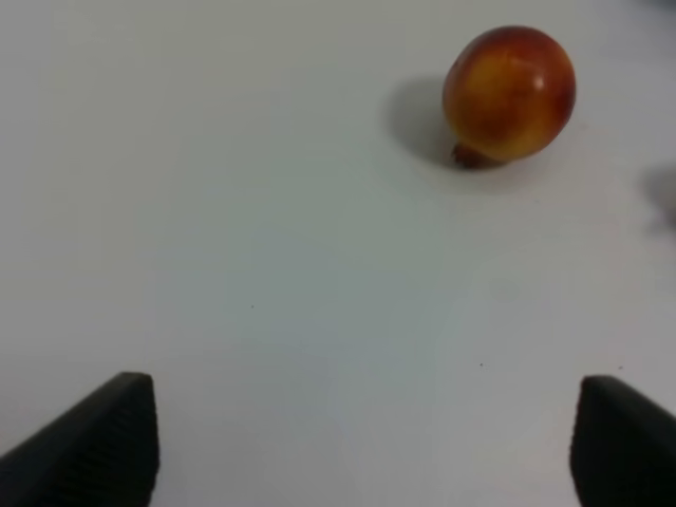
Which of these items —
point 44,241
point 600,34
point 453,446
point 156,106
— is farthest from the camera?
point 600,34

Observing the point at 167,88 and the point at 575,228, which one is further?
the point at 167,88

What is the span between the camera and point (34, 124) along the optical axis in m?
0.42

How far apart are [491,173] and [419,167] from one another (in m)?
0.05

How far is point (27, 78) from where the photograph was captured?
17.46 inches

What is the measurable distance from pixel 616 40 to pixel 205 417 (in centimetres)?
39.3

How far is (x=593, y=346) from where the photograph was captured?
14.11 inches

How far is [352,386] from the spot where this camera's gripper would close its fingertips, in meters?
0.22

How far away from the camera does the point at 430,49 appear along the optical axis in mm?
469

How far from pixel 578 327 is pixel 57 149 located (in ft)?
1.11

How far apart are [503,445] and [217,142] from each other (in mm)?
255

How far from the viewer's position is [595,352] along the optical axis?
1.171ft

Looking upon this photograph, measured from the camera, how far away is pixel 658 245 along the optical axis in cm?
39.2

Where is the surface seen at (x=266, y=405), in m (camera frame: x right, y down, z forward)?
(-0.041, 0.078, 0.337)

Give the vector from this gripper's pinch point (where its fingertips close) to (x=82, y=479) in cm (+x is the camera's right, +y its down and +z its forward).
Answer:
(-4.0, 0.1, -3.4)

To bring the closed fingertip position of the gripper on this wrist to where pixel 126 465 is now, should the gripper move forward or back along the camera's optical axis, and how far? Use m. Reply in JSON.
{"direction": "back", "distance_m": 0.025}

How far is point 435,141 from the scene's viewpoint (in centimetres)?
42.7

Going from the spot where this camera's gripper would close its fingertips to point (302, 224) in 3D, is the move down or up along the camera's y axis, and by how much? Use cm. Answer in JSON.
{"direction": "up", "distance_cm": 5.0}

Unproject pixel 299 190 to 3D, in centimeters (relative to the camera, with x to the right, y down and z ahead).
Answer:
(-2.8, -4.2, 40.5)

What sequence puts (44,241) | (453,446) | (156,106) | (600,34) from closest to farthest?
(453,446)
(44,241)
(156,106)
(600,34)

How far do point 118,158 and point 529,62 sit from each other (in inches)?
10.10

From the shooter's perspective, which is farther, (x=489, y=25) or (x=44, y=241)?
(x=489, y=25)

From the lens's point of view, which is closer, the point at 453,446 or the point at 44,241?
the point at 453,446

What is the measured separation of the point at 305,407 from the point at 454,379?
0.08 metres

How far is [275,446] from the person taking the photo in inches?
12.85

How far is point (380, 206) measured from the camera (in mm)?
401

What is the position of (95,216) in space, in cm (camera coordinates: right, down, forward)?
(-15.0, -2.5, 39.1)
